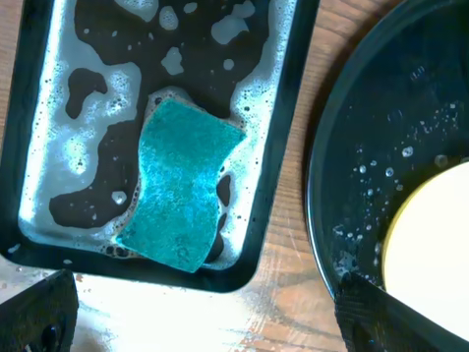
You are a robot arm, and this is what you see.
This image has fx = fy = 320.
Along the camera's viewing axis, the sponge at pixel x=183, y=185 is 23cm out.
Measured against the claw, the sponge at pixel x=183, y=185 lies left.
